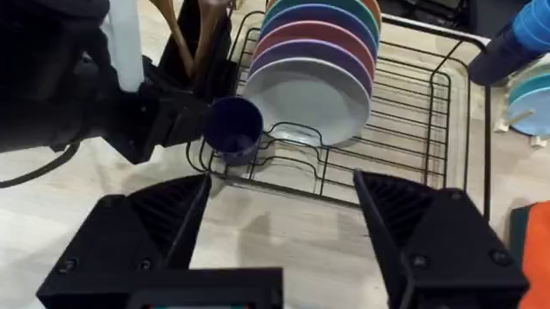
Please tell me whether the cup @ (232, 129) or the rack @ (413, 168) is farther from the camera. Answer: The rack
What distance separates the white plate @ (313, 101) from the camera? Answer: About 44.8 centimeters
How far away from the viewer does point (189, 95) sit? Answer: About 30.2 centimeters
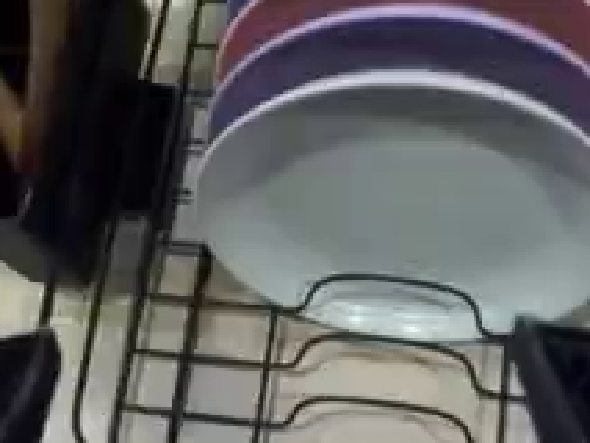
Please tell me whether point (156, 380) or the plates @ (427, 134) is farther from the camera. Answer: Point (156, 380)
What distance separates point (62, 275) from the camera? Answer: About 45.0 centimeters
How far away from the viewer does point (405, 441) sit? Answer: About 47.1 centimeters
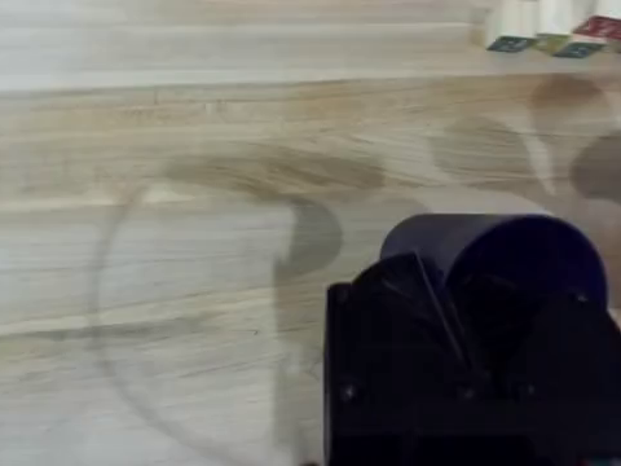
What distance separates point (164, 280) from the camera? Answer: About 37.6 centimeters
How far away from the viewer does point (216, 143) sit? Answer: About 38.5 centimeters
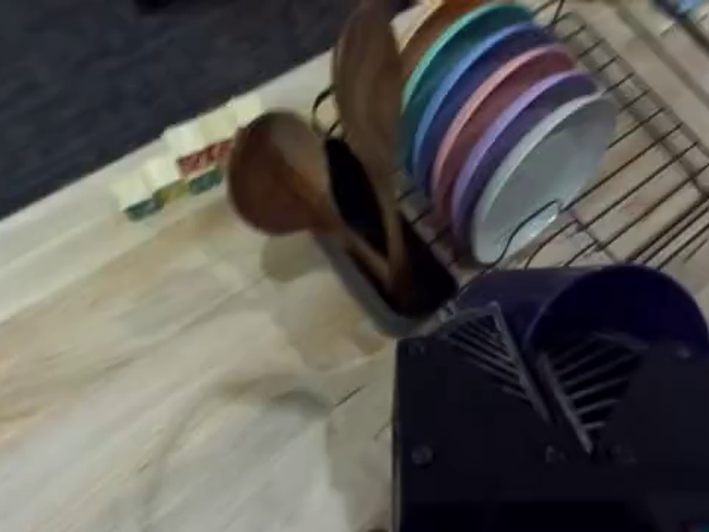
What distance separates point (632, 220) from the camera? Answer: About 56.7 centimeters
How far away from the viewer does the utensil holder @ (381, 266) sit? Answer: About 41.7 centimeters
